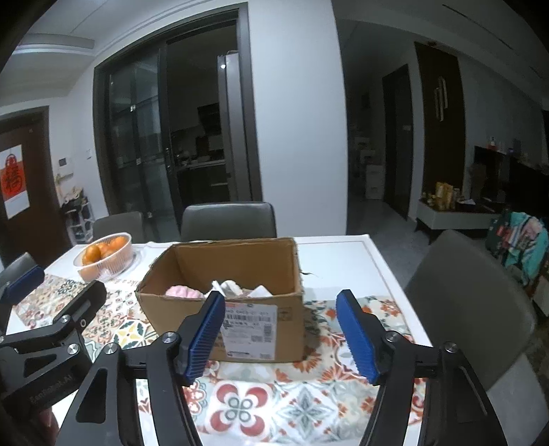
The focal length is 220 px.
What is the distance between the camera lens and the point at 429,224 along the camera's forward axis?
185.8 centimetres

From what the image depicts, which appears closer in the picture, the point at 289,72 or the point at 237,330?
the point at 237,330

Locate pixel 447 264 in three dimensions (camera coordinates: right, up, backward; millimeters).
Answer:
(379, -84, -359)

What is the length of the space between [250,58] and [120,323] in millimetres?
1550

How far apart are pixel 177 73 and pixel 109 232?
10.952ft

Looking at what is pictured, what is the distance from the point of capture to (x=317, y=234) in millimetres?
1572

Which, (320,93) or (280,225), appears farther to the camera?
(280,225)

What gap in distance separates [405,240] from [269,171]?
1642 mm

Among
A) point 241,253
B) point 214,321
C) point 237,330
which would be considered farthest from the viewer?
point 241,253

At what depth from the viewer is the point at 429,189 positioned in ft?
6.600

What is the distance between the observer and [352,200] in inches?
133.93

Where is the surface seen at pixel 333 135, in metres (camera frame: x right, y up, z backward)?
(0.382, 0.575, -1.302)

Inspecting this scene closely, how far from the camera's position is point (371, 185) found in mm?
3281

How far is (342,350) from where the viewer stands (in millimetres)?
298

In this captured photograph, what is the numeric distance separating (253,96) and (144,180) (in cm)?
116.7

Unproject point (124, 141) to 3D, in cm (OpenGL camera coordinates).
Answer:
(-136.3, 76.8, -153.4)

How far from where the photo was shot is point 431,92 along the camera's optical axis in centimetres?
158.3

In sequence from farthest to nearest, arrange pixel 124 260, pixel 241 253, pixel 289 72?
pixel 289 72 > pixel 124 260 > pixel 241 253

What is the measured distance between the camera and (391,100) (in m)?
2.540

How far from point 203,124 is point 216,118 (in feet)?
0.895

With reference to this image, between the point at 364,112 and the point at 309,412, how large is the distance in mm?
4053

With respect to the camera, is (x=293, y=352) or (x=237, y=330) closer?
(x=237, y=330)

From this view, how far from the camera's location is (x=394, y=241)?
6.763ft
